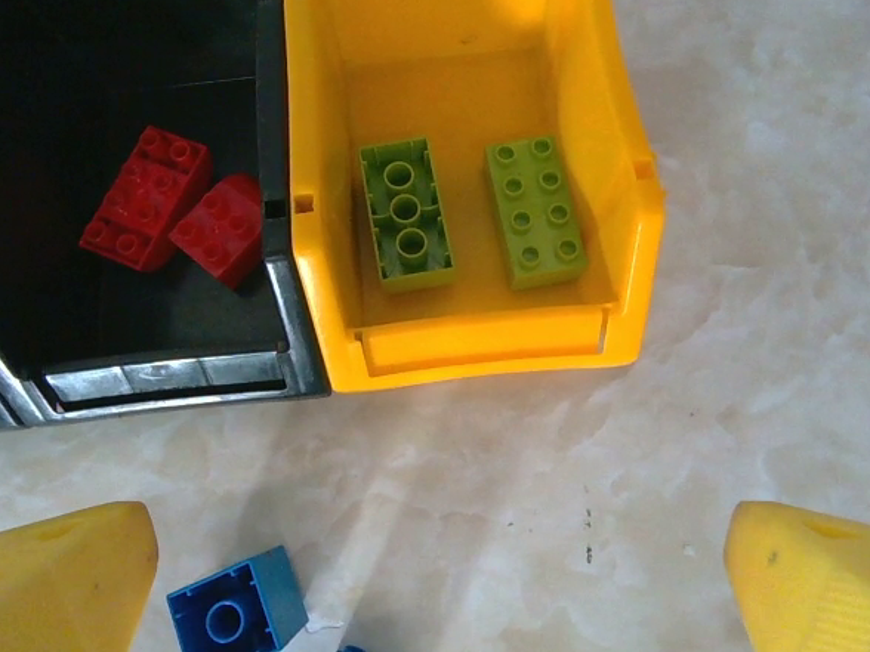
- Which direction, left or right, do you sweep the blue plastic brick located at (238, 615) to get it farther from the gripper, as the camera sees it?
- Left
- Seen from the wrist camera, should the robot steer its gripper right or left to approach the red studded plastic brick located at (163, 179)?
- Left
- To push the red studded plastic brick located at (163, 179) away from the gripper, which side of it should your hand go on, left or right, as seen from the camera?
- Right
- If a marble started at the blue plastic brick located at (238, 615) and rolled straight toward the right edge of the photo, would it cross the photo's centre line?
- Yes
